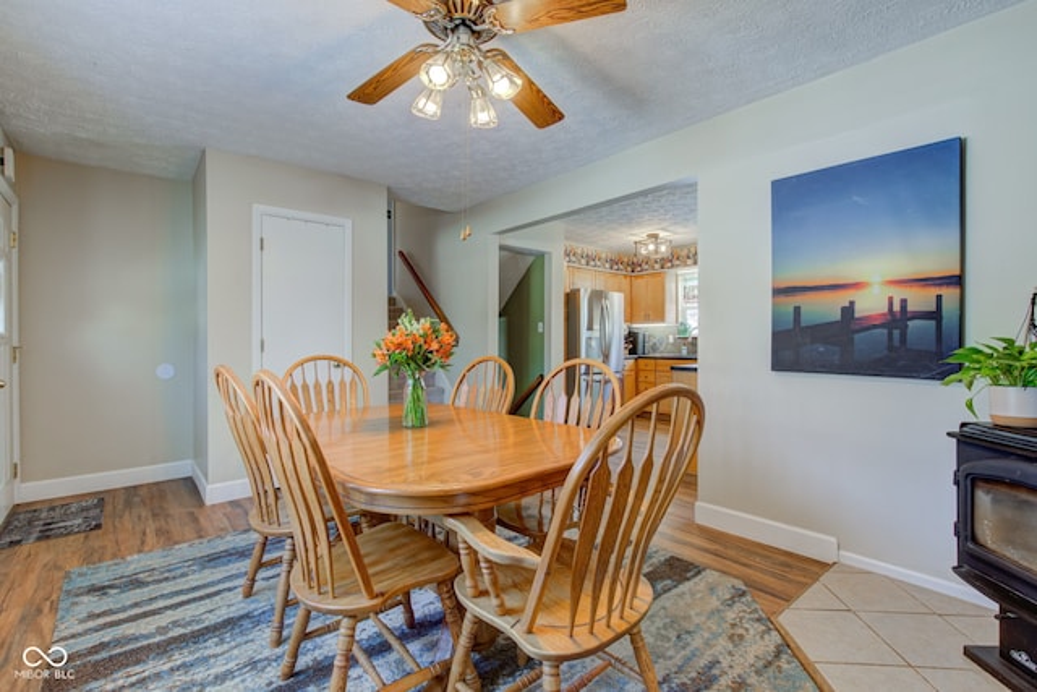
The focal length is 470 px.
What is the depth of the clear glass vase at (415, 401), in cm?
191.3
